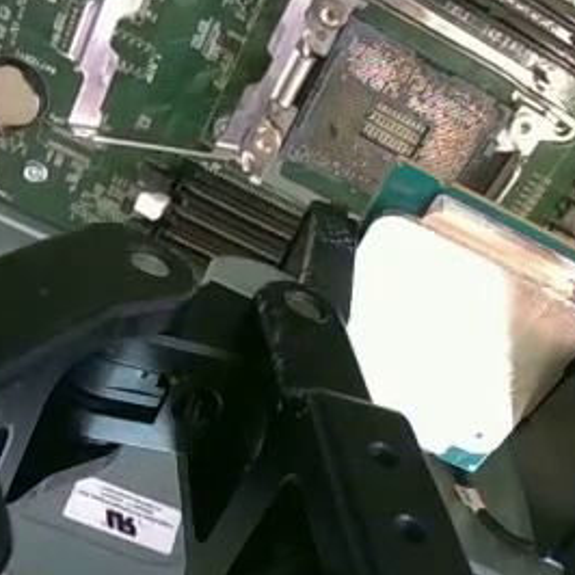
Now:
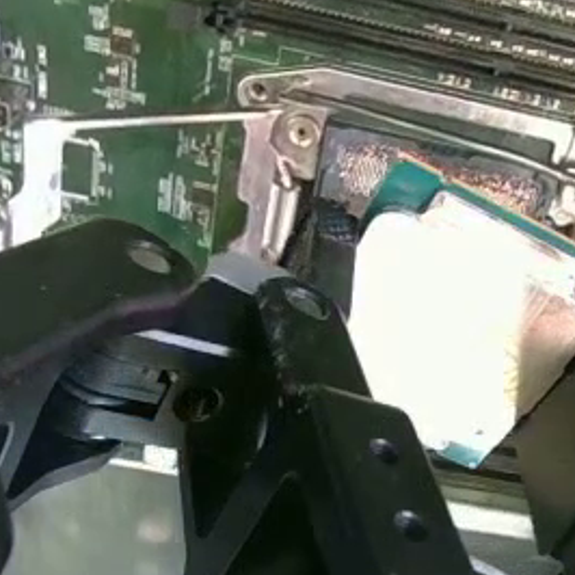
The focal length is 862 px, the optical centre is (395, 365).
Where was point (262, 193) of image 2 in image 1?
[285, 52]
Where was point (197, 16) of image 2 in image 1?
out of view
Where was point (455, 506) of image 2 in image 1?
hidden
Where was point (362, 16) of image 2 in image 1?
out of view
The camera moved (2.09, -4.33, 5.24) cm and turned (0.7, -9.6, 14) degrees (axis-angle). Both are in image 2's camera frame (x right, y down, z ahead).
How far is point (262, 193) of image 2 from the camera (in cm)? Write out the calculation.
Same point in image 1: (285, 52)
Lens distortion: small
With the camera's turn undone = (285, 52) rotated by (-0.7, 9.6, -14) degrees = (359, 86)
Parallax in y = 86 - 193 = -107 px
Pixels from centre = 86 - 365 = -279 px
Depth = (focal length · move down - pixels from centre · move ahead) / parallax = (862 · (-4.33) - (-279) · 5.24) / (-107) = (-3732.46 - (-1461.96)) / (-107) = -2270.5 / (-107) = 21.2 cm
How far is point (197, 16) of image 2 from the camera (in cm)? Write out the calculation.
Same point in image 1: out of view, so can't triangulate
Depth ≈ 17.7 cm
